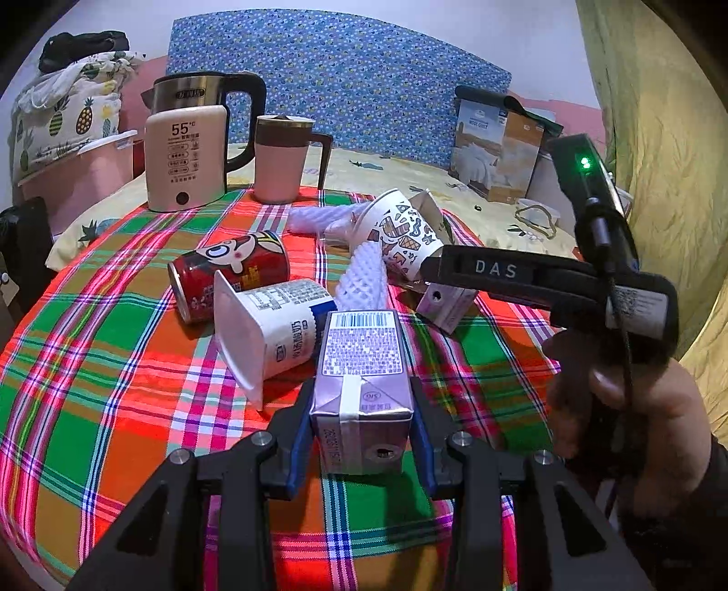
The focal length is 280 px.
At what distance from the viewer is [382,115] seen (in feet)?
3.951

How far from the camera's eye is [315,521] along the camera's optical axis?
0.331 feet

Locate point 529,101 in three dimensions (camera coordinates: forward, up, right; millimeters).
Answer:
(1118, 1321, 1050)

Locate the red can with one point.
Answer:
(228, 277)

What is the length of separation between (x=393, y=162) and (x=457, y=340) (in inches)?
53.06

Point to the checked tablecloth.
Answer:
(114,387)

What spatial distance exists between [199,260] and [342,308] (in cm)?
10.2

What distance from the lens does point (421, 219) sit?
0.841 feet

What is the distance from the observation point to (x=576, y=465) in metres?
0.096

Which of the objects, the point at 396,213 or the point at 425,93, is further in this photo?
the point at 425,93

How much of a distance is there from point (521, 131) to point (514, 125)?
60mm

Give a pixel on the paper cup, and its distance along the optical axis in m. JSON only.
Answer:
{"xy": [405, 237], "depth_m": 0.244}

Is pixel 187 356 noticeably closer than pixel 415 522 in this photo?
No

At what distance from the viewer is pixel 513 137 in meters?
0.983

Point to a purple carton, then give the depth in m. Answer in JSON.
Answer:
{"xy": [362, 364], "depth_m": 0.107}

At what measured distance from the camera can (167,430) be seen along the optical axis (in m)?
0.116

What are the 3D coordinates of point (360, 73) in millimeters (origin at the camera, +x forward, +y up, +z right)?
(1026, 1206, 2)

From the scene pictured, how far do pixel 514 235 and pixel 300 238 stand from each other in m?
0.726

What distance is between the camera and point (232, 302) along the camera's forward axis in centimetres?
12.9

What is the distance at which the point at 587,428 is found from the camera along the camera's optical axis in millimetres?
98
